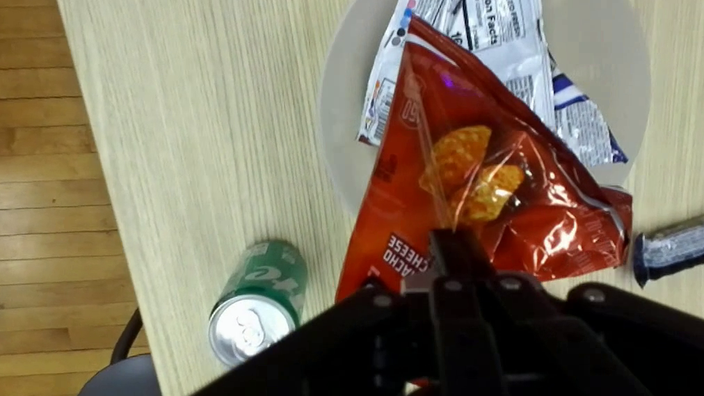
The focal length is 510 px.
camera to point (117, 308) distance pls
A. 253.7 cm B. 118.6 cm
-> B
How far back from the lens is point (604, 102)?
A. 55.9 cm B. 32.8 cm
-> B
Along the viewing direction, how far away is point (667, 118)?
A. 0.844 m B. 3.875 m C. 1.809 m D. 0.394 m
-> D
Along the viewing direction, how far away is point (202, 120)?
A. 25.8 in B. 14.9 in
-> B
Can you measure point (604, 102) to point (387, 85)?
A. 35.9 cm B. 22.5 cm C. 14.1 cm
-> C
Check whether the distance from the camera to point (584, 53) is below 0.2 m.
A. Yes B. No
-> B
